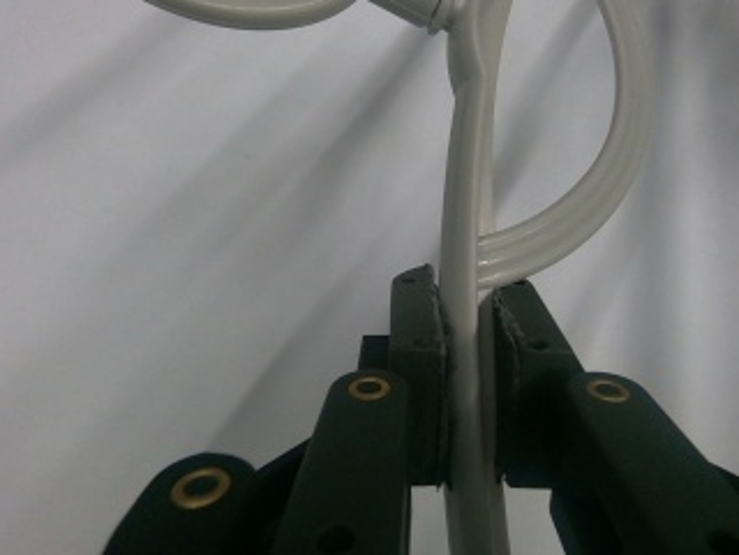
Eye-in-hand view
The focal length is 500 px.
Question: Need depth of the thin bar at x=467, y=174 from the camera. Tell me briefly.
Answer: The camera is separated from the thin bar at x=467, y=174 by 10.3 cm.

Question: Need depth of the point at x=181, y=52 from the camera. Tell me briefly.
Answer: The camera is separated from the point at x=181, y=52 by 19.0 cm.

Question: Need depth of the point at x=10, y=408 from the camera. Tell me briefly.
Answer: The camera is separated from the point at x=10, y=408 by 14.1 cm.

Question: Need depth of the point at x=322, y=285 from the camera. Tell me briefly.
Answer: The camera is separated from the point at x=322, y=285 by 15.6 cm.

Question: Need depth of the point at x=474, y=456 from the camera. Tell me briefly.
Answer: The camera is separated from the point at x=474, y=456 by 7.9 cm.

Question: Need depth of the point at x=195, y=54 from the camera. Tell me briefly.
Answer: The camera is separated from the point at x=195, y=54 by 19.0 cm.

